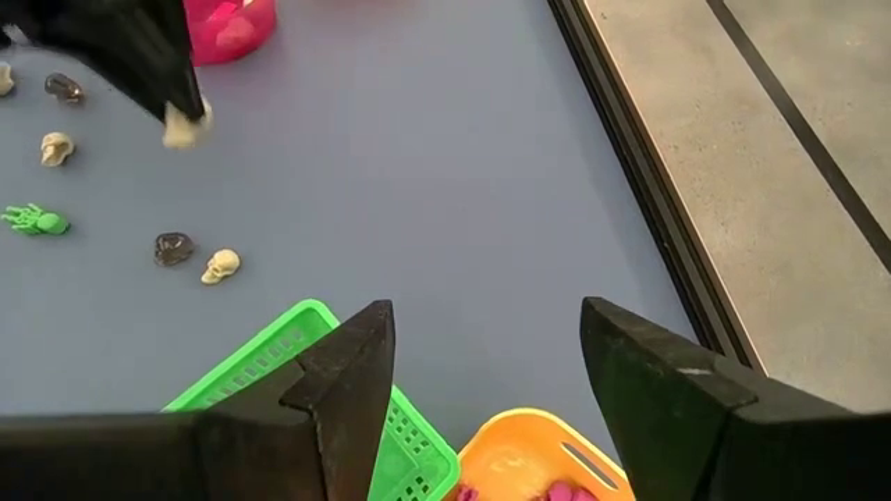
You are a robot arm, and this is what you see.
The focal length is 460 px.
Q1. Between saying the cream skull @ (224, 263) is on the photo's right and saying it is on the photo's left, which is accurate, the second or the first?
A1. The second

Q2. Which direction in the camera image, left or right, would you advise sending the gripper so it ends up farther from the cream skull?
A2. Right

